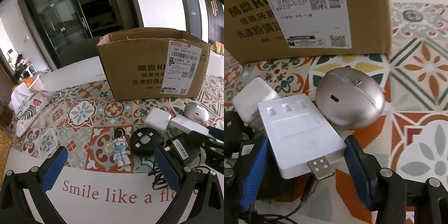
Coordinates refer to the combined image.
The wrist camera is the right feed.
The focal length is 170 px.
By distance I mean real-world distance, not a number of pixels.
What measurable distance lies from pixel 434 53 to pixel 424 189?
15.1 cm

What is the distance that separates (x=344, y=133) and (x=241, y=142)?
97mm

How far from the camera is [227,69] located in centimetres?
24.5

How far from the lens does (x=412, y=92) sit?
0.152 m

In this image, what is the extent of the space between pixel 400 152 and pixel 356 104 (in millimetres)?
53

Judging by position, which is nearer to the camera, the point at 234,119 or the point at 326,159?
the point at 326,159

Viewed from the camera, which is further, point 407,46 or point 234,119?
point 407,46

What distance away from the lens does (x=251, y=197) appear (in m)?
0.072

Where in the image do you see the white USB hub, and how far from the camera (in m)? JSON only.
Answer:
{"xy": [301, 134], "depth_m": 0.119}

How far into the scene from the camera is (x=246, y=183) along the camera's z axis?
0.226 ft

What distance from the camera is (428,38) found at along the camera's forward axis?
0.177 metres

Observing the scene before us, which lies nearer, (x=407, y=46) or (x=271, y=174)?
(x=271, y=174)

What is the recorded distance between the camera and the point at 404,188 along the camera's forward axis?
0.233 feet

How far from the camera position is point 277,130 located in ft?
0.393

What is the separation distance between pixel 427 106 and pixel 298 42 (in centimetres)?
15.0

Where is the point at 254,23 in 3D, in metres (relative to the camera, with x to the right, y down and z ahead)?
(-0.087, -0.098, 0.156)

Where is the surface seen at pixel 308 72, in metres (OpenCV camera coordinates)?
(-0.031, -0.046, 0.194)

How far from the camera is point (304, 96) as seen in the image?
158mm
